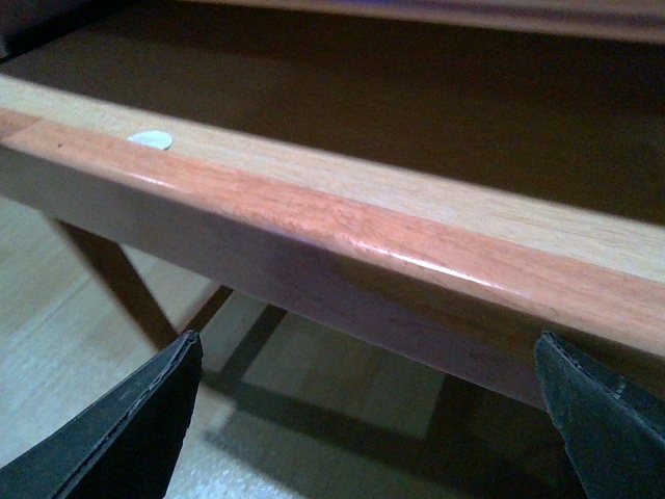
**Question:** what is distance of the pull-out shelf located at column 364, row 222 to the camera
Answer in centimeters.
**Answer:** 12.0

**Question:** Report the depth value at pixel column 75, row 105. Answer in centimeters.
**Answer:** 23.3

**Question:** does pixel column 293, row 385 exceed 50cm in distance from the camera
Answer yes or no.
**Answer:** Yes.

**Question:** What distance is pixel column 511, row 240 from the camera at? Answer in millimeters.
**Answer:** 137

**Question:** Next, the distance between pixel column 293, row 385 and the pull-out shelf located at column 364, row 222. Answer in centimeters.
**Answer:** 77.7

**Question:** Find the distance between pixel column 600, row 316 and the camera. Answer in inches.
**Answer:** 3.8

